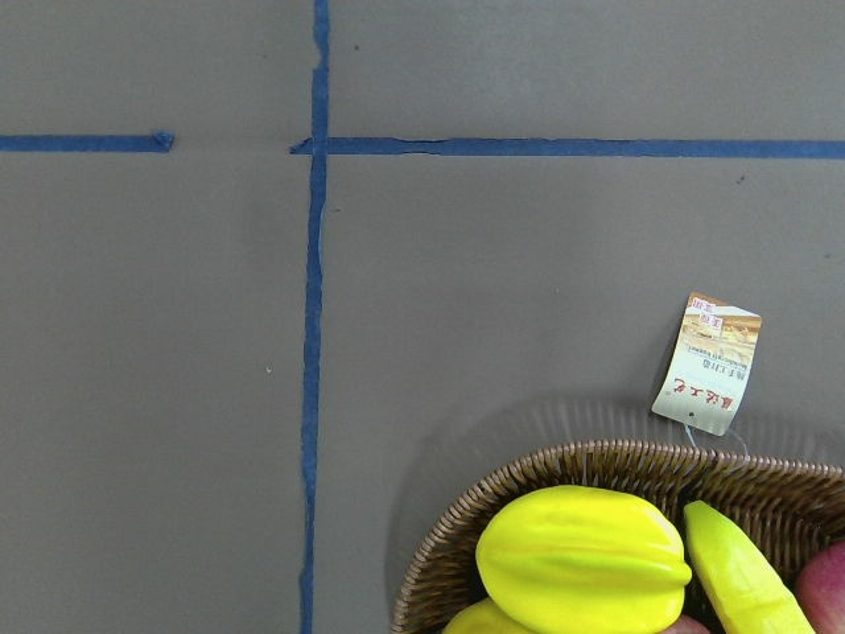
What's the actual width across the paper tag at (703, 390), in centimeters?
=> Close to 4.2 cm.
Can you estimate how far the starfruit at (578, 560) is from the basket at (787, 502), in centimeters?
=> I'd say 13.2 cm.
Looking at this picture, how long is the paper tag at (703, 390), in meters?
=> Looks like 0.071 m.
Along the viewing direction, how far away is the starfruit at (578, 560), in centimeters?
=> Its depth is about 27.9 cm.
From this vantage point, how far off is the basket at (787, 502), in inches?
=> I'd say 12.8 in.
